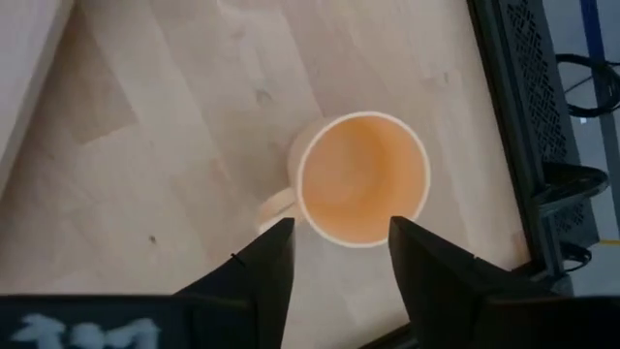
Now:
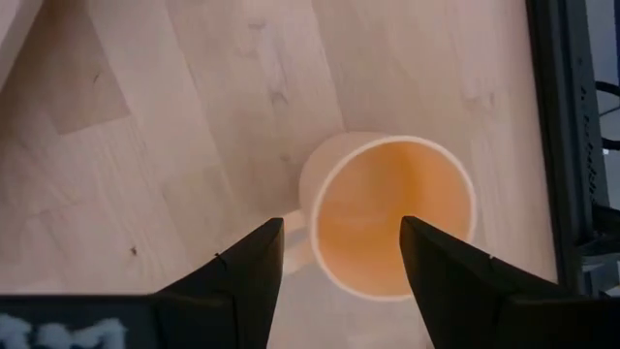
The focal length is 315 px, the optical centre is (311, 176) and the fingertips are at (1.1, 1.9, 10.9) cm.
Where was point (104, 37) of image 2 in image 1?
[110, 58]
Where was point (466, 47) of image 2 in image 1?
[419, 36]
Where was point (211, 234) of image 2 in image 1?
[217, 217]
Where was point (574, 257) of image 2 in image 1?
[533, 207]
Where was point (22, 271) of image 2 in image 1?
[59, 266]
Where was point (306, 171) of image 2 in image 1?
[291, 154]
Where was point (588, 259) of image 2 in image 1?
[544, 206]
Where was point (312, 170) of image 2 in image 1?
[296, 150]
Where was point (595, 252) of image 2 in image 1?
[548, 200]
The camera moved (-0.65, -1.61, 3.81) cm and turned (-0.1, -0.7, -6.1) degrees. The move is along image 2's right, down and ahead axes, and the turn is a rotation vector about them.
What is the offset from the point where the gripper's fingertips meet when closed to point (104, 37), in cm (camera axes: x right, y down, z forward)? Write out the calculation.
In image 1: (110, 58)
Lens distortion: small
With the camera's turn undone = (110, 58) rotated by (0.1, 0.7, 6.1) degrees = (129, 38)
Parallax in x = 129 - 104 = 25 px
Pixels from centre = 129 - 311 = -182 px
Depth = (focal length · move right - pixels from centre · move ahead) / parallax = (315 · (-0.65) - (-182) · 3.81) / 25 = (-204.75 - (-693.42)) / 25 = 488.67 / 25 = 19.5 cm
Right of the camera ≈ -13.0 cm
Down from the camera ≈ -8.7 cm
Offset = (right, down, depth) - fingertips = (-13.0, -8.7, 19.5) - (1.1, 1.9, 10.9) = (-14.1, -10.6, 8.6) cm
Between the fingers? no
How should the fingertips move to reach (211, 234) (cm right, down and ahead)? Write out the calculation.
In image 1: (217, 217)
Lens distortion: small
With the camera's turn undone = (217, 217) rotated by (0.1, 0.7, 6.1) degrees = (217, 206)
Parallax in y = 206 - 234 = -28 px
Pixels from centre = 206 - 176 = 30 px
Depth = (focal length · move down - pixels from centre · move ahead) / parallax = (315 · (-1.61) - 30 · 3.81) / (-28) = (-507.15 - 114.3) / (-28) = -621.45 / (-28) = 22.2 cm
Right of the camera = (x - centre x) · depth / focal length = (211 - 311) · 22.2 / 315 = -7.0 cm
Down from the camera = (y - centre y) · depth / focal length = (234 - 176) · 22.2 / 315 = 4.1 cm
Offset = (right, down, depth) - fingertips = (-7.0, 4.1, 22.2) - (1.1, 1.9, 10.9) = (-8.1, 2.2, 11.3) cm
Between the fingers? no
